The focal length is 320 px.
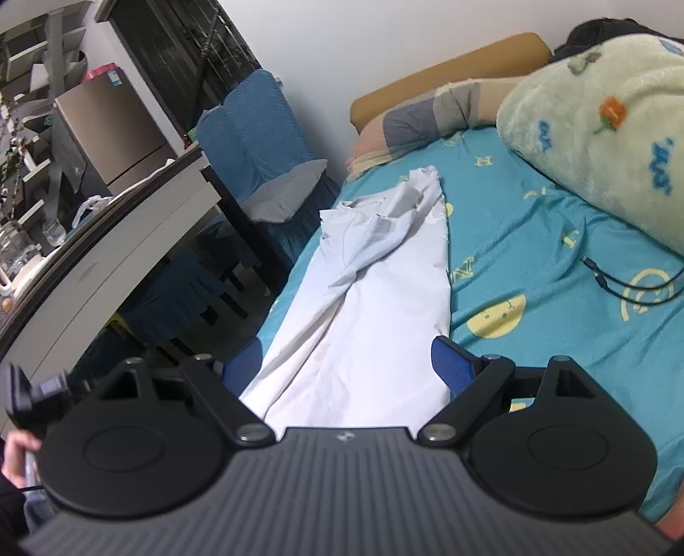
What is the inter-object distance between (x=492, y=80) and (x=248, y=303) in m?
1.470

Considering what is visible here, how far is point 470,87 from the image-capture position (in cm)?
74.6

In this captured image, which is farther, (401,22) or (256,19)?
(256,19)

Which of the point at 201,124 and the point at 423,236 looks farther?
the point at 201,124

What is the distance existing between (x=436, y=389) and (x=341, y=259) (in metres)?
0.326

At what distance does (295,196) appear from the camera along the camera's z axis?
44.85 inches

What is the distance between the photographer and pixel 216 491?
0.038 meters

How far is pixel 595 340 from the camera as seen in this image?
244mm

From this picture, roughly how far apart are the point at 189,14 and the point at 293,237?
150.9cm

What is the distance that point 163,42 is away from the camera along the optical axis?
138.5 centimetres

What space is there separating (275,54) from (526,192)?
1.311 meters

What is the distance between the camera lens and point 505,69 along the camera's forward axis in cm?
84.5

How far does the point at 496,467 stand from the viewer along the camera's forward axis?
43 mm

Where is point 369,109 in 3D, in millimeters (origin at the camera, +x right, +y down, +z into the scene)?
(86, -608, 1130)

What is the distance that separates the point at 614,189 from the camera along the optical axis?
0.288 m

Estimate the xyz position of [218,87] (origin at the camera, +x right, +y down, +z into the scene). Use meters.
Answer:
(-0.753, -1.041, 1.532)

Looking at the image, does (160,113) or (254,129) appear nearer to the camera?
(254,129)

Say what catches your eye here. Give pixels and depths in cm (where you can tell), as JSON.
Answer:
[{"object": "turquoise patterned sheet", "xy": [534, 239], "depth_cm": 39.0}, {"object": "striped pillow", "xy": [427, 119], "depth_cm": 81.6}, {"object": "black cable", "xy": [600, 280]}, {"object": "green plush blanket", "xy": [608, 127]}, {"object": "tan headboard", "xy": [449, 68], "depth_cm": 95.4}, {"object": "white desk", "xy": [120, 239], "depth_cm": 67.5}]
